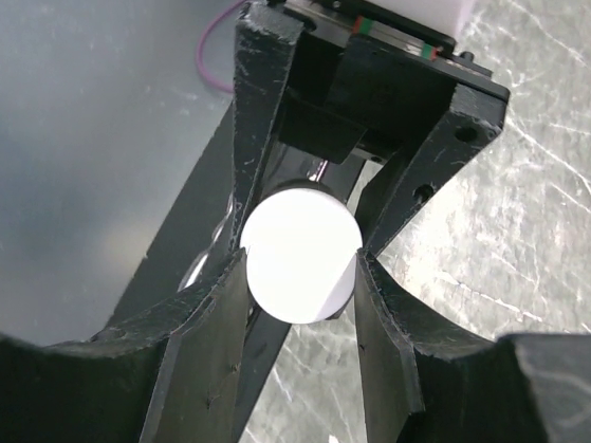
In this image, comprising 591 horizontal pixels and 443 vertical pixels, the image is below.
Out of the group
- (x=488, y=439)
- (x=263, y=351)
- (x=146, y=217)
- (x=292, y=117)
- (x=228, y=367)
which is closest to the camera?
(x=488, y=439)

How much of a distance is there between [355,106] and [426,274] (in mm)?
263

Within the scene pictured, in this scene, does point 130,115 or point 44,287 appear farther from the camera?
point 130,115

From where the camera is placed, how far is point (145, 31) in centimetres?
47.8

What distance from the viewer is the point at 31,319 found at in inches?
15.17

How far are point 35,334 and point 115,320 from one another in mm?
71

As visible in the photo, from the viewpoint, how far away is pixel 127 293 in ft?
1.28

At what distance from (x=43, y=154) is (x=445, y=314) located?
1.410 ft

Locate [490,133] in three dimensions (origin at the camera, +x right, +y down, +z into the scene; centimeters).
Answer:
(6.6, -3.0, 13.7)

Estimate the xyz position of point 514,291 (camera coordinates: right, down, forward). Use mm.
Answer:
(209, 67, 387)

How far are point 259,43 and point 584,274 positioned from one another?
404 millimetres

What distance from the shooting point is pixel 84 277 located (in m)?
0.40

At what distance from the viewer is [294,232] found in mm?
142

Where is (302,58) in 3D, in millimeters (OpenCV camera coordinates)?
(3, -64, 162)

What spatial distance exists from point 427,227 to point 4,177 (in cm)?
42.7

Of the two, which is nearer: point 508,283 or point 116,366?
point 116,366

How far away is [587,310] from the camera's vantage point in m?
0.38

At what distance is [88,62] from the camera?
1.530ft

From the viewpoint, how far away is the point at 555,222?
1.333 feet

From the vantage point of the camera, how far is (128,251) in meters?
0.40

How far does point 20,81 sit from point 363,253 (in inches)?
19.12

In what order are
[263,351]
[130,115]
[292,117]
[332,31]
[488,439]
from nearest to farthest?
[488,439], [332,31], [292,117], [263,351], [130,115]

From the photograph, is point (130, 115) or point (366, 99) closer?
point (366, 99)
